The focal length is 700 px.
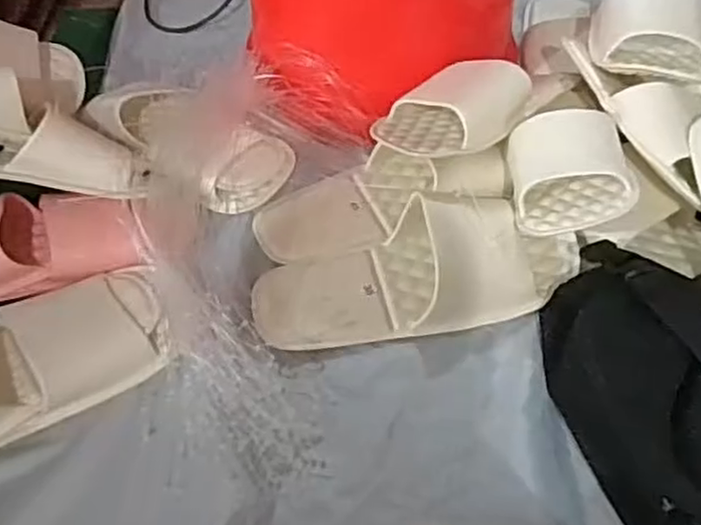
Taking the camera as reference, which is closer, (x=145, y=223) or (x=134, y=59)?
(x=145, y=223)

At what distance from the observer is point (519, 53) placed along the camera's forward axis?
0.765 m

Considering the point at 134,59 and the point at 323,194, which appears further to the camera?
the point at 134,59

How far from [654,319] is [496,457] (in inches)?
5.77

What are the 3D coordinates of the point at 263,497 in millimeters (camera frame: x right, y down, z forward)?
(-59, 159, 470)

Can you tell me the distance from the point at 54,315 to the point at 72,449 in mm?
98

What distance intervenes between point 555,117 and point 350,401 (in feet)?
0.961

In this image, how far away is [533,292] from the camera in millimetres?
554

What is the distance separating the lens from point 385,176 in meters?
0.656

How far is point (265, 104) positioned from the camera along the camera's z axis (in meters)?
0.684

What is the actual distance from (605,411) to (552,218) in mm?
151

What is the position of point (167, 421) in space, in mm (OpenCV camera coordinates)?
(-132, 115, 503)

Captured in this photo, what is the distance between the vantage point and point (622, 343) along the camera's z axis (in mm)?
472

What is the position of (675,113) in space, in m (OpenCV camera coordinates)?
(0.265, -0.121, 0.567)

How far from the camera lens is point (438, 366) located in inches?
21.15

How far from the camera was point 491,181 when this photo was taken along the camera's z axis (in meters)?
0.609

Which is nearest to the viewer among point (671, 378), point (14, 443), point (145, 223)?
point (671, 378)

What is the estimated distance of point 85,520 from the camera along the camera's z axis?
18.57 inches

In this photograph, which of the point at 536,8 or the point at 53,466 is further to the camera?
the point at 536,8

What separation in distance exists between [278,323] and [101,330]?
0.132m

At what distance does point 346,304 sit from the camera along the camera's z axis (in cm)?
56.6

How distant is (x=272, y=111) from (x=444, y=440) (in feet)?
1.193

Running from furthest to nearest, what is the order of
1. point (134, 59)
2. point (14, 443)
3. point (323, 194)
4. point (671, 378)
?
point (134, 59) → point (323, 194) → point (14, 443) → point (671, 378)
